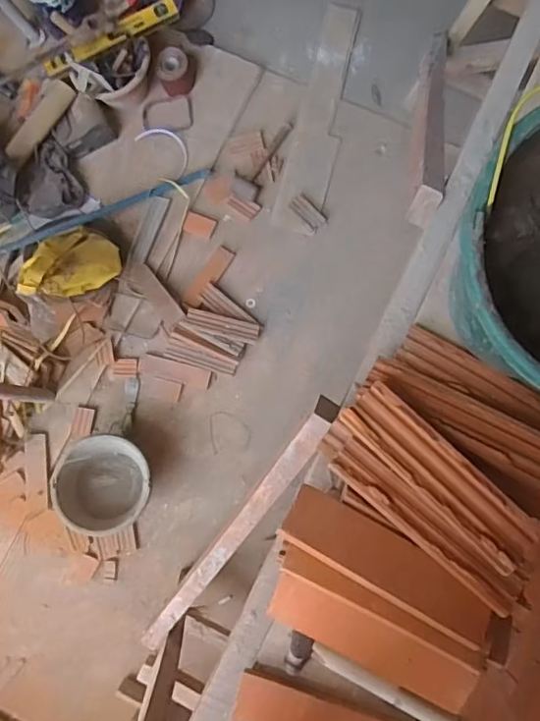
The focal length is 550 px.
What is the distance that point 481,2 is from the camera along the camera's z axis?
48.40 inches

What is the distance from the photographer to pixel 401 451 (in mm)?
609

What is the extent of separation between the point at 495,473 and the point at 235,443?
1.157 meters

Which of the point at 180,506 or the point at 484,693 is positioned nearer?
the point at 484,693

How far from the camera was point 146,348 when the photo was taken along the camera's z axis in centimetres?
174.0

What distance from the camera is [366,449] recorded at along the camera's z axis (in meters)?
0.627

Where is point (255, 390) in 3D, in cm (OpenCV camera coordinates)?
(-4.5, 9.5, 172.5)

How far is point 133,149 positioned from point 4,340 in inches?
29.99

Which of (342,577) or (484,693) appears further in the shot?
(484,693)

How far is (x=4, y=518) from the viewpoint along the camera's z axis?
5.694 feet

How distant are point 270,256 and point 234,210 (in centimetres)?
19.4

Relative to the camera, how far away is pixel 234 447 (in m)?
1.716

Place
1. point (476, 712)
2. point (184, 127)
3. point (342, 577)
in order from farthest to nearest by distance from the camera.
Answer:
point (184, 127) > point (476, 712) > point (342, 577)

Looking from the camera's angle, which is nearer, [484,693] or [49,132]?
[484,693]

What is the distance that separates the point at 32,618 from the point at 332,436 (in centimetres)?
147.0

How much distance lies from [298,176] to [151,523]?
1.194 metres

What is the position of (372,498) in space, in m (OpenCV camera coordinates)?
(0.115, 0.154, 0.610)

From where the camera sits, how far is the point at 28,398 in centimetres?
166.4

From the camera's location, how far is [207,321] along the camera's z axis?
1.719 m

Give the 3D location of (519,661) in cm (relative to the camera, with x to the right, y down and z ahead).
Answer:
(48.2, 58.0, 105.2)

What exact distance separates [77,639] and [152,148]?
5.268 feet

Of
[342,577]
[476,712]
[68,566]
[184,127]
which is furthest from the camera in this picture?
[184,127]

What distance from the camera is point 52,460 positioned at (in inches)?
68.01
